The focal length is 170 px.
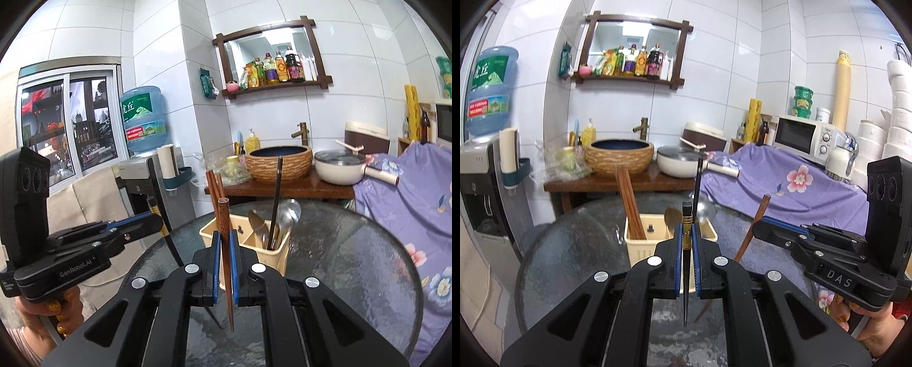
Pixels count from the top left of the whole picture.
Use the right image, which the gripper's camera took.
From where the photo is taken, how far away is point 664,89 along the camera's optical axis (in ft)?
3.54

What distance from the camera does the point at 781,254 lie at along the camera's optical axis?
17.32 inches

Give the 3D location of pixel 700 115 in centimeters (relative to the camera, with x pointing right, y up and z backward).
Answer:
(11.5, 50.5, -124.6)

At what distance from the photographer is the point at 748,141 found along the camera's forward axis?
4.152 feet

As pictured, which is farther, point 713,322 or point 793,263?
point 793,263

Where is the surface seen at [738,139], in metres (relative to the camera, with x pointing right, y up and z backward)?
(0.444, 0.362, -1.382)

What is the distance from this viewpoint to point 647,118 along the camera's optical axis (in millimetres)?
1046

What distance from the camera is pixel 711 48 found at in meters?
1.04

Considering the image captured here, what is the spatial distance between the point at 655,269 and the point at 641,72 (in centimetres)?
113.0

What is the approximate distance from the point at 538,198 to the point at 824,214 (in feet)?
4.68

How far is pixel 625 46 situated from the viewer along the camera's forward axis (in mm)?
854

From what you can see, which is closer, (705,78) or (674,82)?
(674,82)

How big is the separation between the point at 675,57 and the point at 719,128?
0.66m

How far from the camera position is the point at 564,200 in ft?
2.31

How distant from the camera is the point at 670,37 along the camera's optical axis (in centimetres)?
92.4

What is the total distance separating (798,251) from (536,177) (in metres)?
0.93

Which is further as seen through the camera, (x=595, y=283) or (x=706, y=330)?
(x=706, y=330)

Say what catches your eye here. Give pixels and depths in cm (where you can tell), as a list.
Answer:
- purple floral cloth (785, 187): 86.0 cm
- microwave (802, 138): 87.3 cm
- white pot (678, 164): 85.5 cm
- black chopstick (687, 271)
- woven basin (619, 155): 74.3 cm
- wooden counter (607, 183): 74.5 cm
